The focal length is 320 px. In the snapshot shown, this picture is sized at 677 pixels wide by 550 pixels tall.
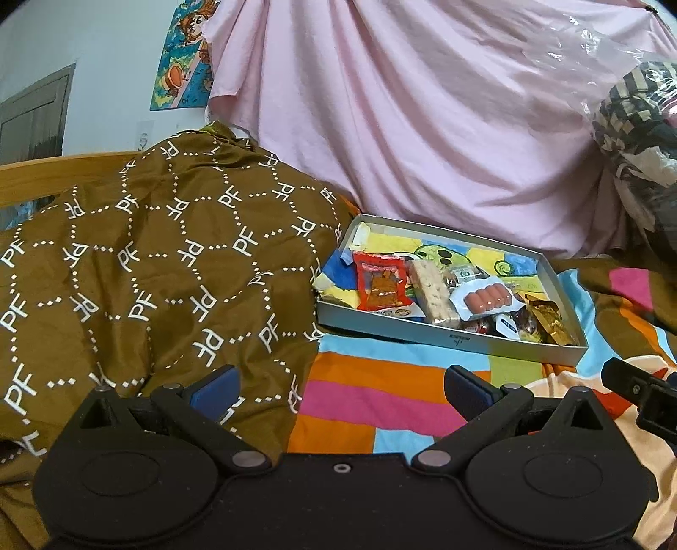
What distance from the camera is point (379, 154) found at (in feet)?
1.77

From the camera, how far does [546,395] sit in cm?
29.8

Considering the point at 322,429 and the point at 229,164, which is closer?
the point at 322,429

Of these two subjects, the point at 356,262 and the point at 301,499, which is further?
the point at 356,262

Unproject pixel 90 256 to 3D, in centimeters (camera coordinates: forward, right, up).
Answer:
(22.9, -23.9, 3.3)

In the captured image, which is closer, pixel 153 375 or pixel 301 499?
pixel 301 499

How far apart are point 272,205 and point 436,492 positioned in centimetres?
39.1

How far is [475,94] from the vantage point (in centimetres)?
48.6

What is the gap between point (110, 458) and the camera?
45 mm

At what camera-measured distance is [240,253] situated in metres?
0.36

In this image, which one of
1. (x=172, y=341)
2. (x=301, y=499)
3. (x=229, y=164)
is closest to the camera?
(x=301, y=499)

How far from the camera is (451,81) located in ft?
1.59

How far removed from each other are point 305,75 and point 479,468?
0.63m

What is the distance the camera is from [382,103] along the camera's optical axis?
1.698 ft

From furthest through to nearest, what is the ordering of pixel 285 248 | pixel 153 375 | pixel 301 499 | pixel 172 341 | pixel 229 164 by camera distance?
pixel 229 164
pixel 285 248
pixel 172 341
pixel 153 375
pixel 301 499

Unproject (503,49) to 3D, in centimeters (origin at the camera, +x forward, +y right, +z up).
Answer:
(45.2, 34.0, 50.9)

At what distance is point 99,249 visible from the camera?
0.24 metres

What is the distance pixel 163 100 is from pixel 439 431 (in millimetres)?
893

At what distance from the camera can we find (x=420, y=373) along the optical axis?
1.038 feet

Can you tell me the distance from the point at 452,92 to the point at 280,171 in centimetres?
37.5

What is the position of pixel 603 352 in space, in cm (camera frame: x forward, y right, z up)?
(32.1, 36.2, -8.4)

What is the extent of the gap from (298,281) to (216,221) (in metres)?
0.13

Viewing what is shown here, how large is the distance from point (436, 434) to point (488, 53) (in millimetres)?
692
